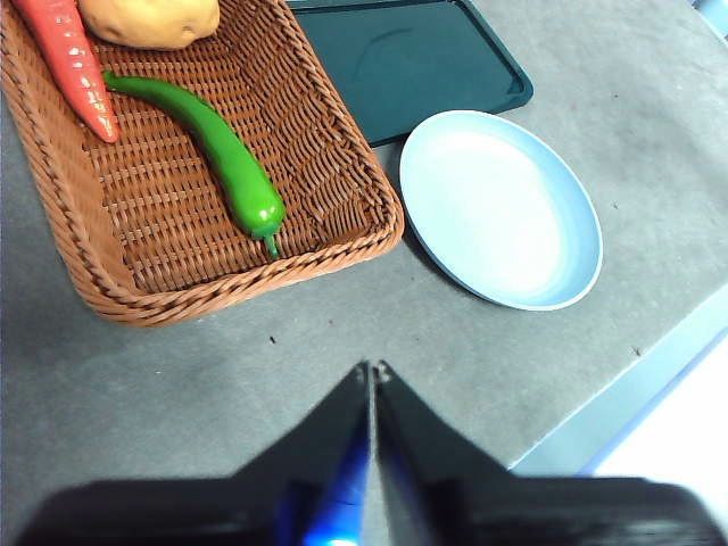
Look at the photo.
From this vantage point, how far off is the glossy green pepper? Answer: 33.5 centimeters.
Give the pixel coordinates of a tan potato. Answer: (154, 17)
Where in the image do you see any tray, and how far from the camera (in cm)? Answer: (499, 85), 54.8 centimeters
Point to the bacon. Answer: Not in view.
